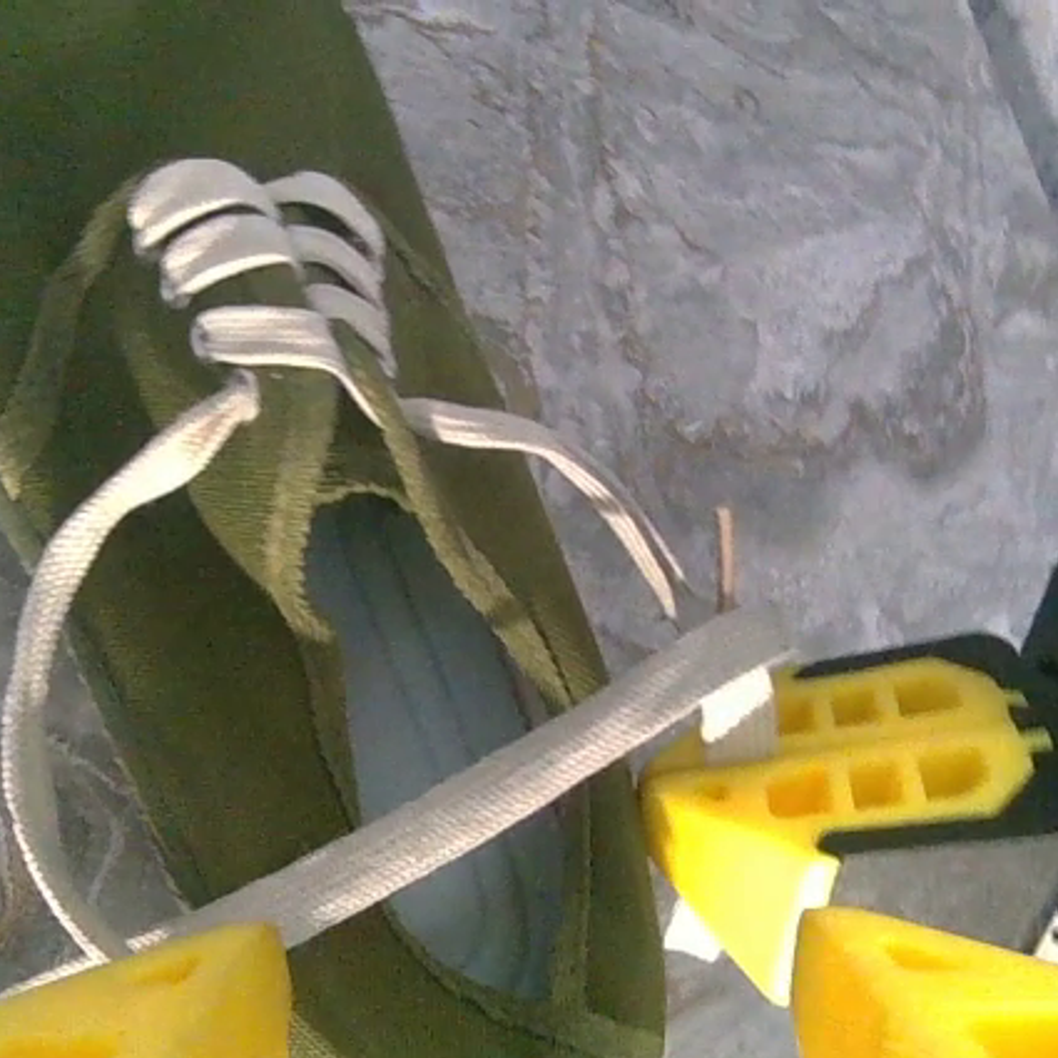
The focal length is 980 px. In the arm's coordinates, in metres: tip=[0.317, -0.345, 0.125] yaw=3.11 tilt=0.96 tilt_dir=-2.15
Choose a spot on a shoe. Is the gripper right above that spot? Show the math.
Shoe: at (170, 242)
Spot straight below the gripper: (183, 948)
Error right in the image ≈ -0.031 m
Error up in the image ≈ 0.100 m
Image right, in the arm's axes = (cos(yaw), sin(yaw)) = (cos(3.11), sin(3.11)) = (-1.000, 0.032)
Image up, in the arm's axes = (-sin(yaw), cos(yaw)) = (-0.032, -1.000)
Move = error right * image right + error up * image up = -0.031 * (-1.000, 0.032) + 0.100 * (-0.032, -1.000) = (0.028, -0.101) m
Target = tip + move = (0.317, -0.345) + (0.028, -0.101) = (0.345, -0.446) m
Length of the move = sqrt(0.028^2 + (-0.101)^2) = 0.105 m
Lined up (within 0.02 m)? 0.105 >= 0.02, so no
